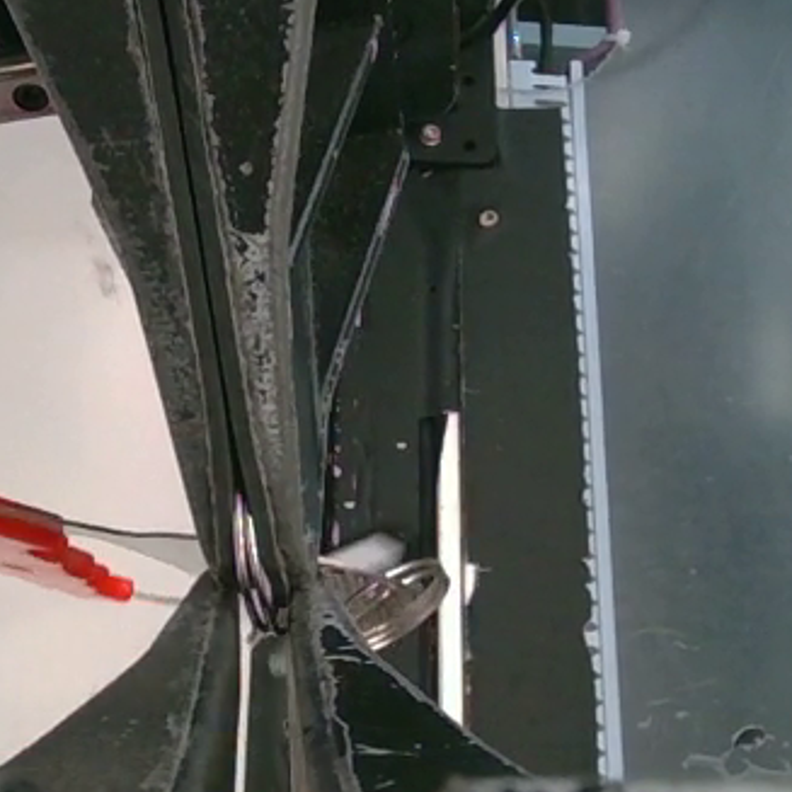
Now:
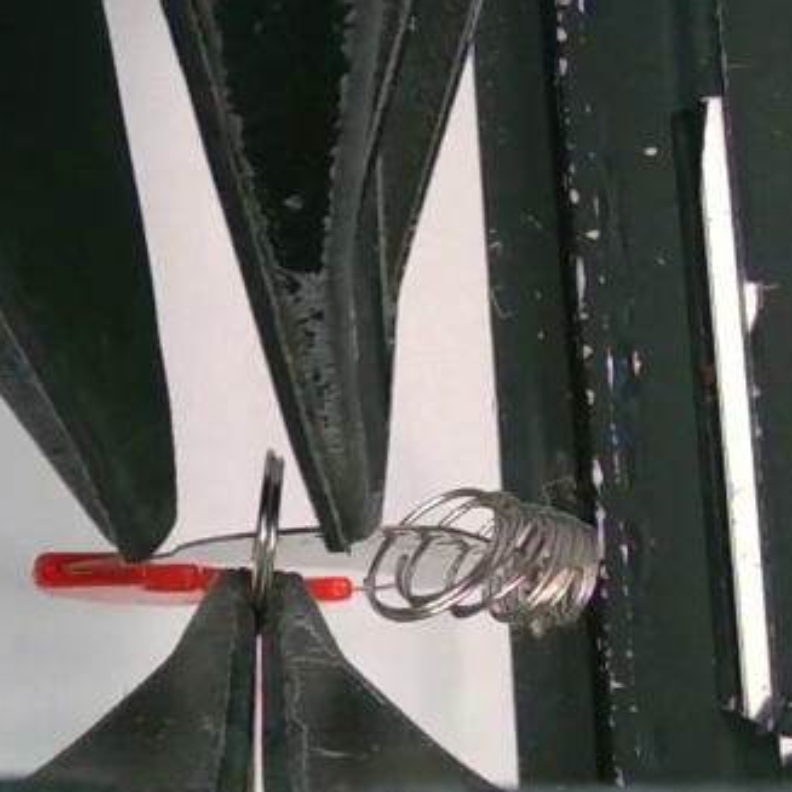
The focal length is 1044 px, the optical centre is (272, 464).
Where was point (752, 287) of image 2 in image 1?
[471, 567]
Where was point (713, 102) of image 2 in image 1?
[452, 416]
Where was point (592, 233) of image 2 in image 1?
[348, 503]
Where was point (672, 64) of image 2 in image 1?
[423, 380]
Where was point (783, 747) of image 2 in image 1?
out of view
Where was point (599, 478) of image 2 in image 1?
hidden
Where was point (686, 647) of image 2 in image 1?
out of view
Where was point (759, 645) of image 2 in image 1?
out of view
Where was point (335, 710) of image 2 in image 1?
on the gripper
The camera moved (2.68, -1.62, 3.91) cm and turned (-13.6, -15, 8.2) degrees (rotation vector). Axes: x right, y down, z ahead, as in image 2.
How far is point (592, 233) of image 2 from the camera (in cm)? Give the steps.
In image 1: (348, 503)
Lens distortion: small
Without the rotation = (348, 503) rotated by (13.6, 15, -8.2) degrees = (627, 214)
Disparity in x = 627 - 592 = 35 px
Pixels from centre = 627 - 272 = 355 px
Depth = (focal length * move right - pixels from centre * move ahead) / disparity = (1044 * 2.68 - 355 * 3.91) / 35 = (2797.92 - 1388.05) / 35 = 1409.87 / 35 = 40.3 cm
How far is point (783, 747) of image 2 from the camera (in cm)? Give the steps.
In image 1: out of view, so can't triangulate
Estimated depth: about 38.1 cm
